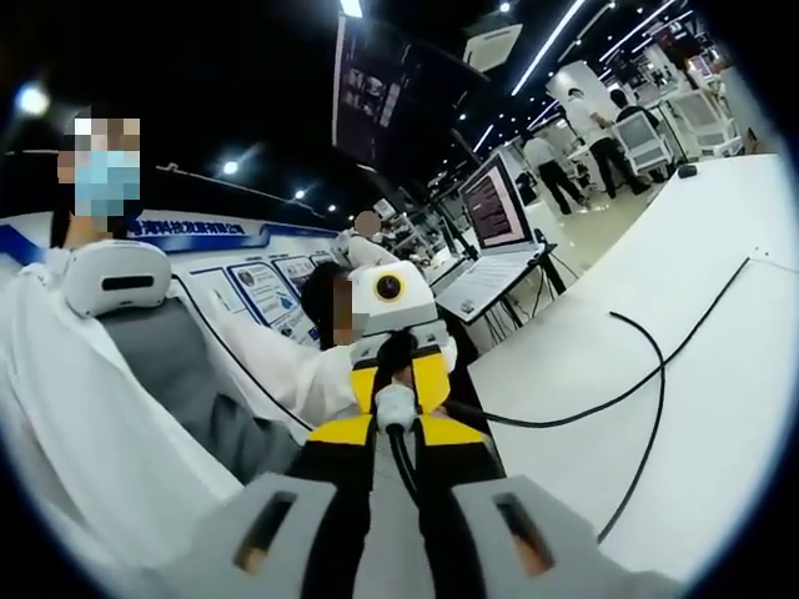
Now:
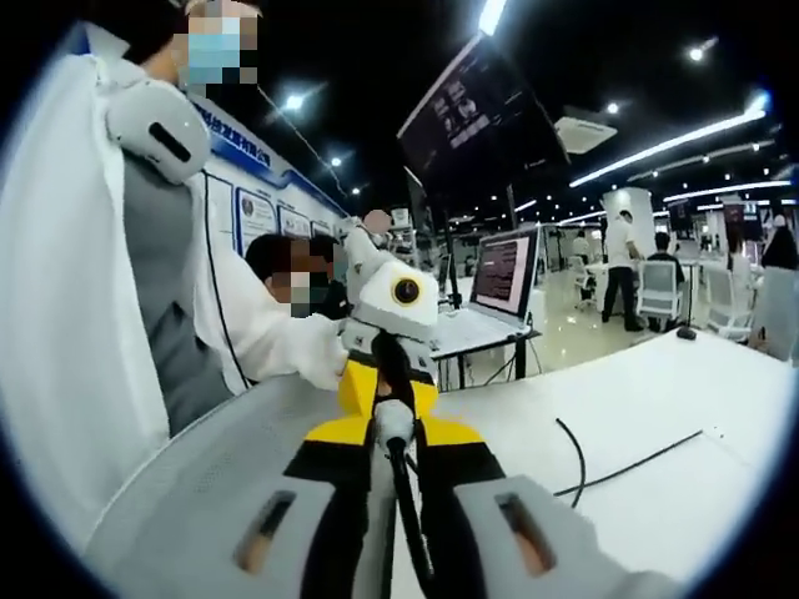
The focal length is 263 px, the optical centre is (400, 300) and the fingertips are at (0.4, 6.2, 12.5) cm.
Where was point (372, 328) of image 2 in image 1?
[381, 335]
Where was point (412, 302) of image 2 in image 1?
[399, 293]
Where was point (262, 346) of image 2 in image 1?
[316, 392]
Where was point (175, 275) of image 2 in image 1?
[207, 378]
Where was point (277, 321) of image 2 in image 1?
[318, 364]
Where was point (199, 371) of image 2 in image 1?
[269, 447]
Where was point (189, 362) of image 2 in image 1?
[258, 443]
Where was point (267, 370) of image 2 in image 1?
[329, 411]
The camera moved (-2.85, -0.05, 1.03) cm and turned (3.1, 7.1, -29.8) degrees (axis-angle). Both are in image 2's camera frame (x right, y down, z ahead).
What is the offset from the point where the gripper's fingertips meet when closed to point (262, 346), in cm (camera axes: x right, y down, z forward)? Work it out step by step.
In image 1: (316, 392)
Lens distortion: too large to triangulate
Estimated depth ≈ 30.4 cm
Right of the camera ≈ -17.8 cm
Down from the camera ≈ 5.9 cm
From the fingertips = (right, down, depth) - fingertips = (-17.8, 5.9, 30.4) - (0.4, 6.2, 12.5) = (-18.2, -0.3, 17.9) cm
Is that point where the fingertips would close? no
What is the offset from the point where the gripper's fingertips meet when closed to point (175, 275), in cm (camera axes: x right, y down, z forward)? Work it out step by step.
In image 1: (207, 378)
Lens distortion: too large to triangulate
Estimated depth ≈ 20.1 cm
Right of the camera ≈ -23.7 cm
Down from the camera ≈ -2.7 cm
From the fingertips = (right, down, depth) - fingertips = (-23.7, -2.7, 20.1) - (0.4, 6.2, 12.5) = (-24.1, -8.9, 7.6) cm
Is that point where the fingertips would close? no
